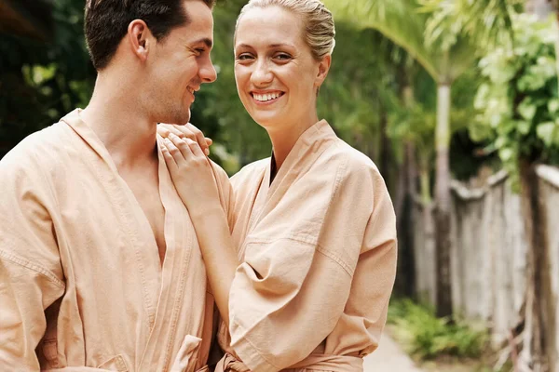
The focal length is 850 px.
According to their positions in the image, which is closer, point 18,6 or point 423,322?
point 18,6

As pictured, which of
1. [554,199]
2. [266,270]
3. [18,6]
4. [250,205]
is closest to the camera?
[266,270]

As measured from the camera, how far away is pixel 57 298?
2141mm

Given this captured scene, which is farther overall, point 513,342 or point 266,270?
point 513,342

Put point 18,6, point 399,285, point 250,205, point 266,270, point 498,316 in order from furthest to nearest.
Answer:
point 399,285 > point 498,316 > point 18,6 > point 250,205 > point 266,270

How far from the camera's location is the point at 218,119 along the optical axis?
7.90m

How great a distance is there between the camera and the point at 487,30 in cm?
643

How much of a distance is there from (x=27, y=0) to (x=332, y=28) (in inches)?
123

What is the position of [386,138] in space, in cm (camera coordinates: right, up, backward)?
(203, 91, -1614)

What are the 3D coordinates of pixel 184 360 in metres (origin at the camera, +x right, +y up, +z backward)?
(-0.25, -0.46, -2.26)

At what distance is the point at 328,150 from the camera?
2.44 meters

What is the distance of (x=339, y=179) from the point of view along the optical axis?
2324 millimetres

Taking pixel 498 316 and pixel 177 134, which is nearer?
pixel 177 134

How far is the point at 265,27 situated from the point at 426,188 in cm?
1185

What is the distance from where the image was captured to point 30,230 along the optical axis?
210 cm

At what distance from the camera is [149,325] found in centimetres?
225

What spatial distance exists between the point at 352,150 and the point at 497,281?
7657 mm

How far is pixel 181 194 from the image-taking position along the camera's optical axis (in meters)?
2.47

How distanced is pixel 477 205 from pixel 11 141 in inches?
266

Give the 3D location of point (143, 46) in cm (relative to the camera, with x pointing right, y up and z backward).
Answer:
(-38, 40, -239)

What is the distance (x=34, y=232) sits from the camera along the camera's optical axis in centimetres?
210

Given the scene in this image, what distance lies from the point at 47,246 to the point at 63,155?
0.89 ft

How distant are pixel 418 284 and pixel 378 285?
42.1ft
